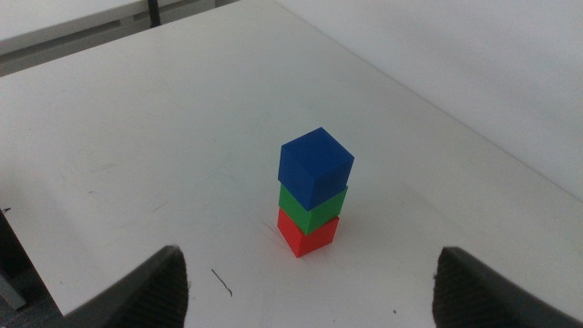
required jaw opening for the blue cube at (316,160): 7 centimetres.
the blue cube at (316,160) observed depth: 38 centimetres.
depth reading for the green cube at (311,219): 42 centimetres.
